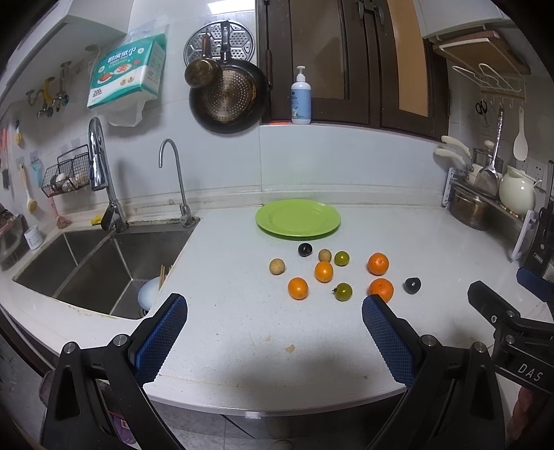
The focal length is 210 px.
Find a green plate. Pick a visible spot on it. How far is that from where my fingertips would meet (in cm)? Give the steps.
Where the fingertips would meet: at (274, 290), depth ~ 13.1 cm
Green plate: at (295, 217), depth ~ 56.0 cm
Forward = object depth - fingertip depth = 56.0 - 13.1 = 42.9 cm
Right of the fingertips ~ 5.5 cm
Down from the fingertips ~ -8.0 cm
Distance = sqrt(forward**2 + right**2 + down**2) = sqrt(42.9**2 + 5.5**2 + (-8.0)**2) = 44.0 cm
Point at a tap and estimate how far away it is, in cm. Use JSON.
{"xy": [100, 177], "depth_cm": 34.2}
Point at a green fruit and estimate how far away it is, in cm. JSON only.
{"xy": [343, 291], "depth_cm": 30.2}
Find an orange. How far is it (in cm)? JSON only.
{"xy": [381, 286], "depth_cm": 28.6}
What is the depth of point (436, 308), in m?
0.27
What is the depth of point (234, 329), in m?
0.27
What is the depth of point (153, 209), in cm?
64.3
